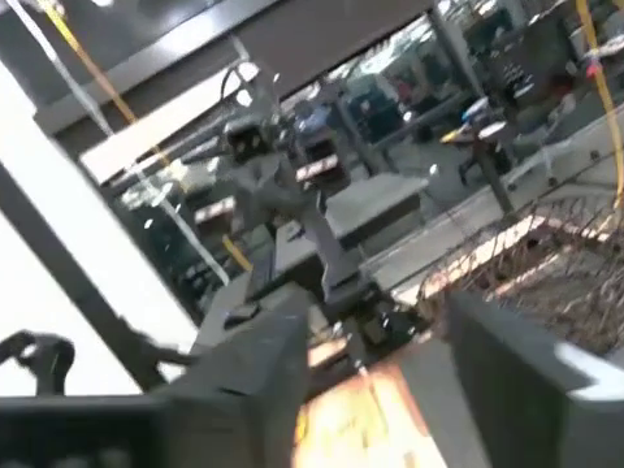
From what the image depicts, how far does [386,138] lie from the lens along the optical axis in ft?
12.32

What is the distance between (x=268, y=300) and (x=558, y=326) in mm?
849

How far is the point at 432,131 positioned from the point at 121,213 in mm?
2848

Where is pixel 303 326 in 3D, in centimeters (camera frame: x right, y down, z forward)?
(-0.2, 2.0, 9.0)

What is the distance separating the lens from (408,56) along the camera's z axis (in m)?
3.61

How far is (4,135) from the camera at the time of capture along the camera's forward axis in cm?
317.8

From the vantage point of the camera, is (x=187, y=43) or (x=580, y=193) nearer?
(x=580, y=193)

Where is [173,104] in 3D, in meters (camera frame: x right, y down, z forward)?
(-1.152, -1.087, 3.623)

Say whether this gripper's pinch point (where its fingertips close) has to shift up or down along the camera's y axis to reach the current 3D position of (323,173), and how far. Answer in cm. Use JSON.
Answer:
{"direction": "up", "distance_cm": 9.1}

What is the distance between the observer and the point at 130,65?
344.2 centimetres

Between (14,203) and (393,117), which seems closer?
(14,203)

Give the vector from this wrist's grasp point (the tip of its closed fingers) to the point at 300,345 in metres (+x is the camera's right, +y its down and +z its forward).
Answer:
(-0.021, 0.005, -0.019)

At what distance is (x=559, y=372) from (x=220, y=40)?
3.86 meters

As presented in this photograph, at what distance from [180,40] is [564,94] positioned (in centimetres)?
282.5

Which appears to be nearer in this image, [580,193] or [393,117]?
[580,193]

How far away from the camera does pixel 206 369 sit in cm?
6.6

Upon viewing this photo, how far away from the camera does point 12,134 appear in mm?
3239

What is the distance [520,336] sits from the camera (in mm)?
74

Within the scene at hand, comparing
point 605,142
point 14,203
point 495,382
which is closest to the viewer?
point 495,382

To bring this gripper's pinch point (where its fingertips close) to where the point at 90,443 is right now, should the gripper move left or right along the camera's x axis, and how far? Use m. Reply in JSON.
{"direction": "left", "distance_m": 0.038}

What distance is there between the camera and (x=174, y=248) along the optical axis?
3.82m

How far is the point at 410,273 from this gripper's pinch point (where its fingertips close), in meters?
3.12

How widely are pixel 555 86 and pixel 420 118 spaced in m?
1.62

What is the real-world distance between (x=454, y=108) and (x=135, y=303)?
3209mm

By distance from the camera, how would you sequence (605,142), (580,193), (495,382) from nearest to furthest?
(495,382)
(580,193)
(605,142)

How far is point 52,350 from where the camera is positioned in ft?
2.86

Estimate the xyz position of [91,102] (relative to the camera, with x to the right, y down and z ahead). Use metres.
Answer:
(-1.755, -1.058, 3.495)
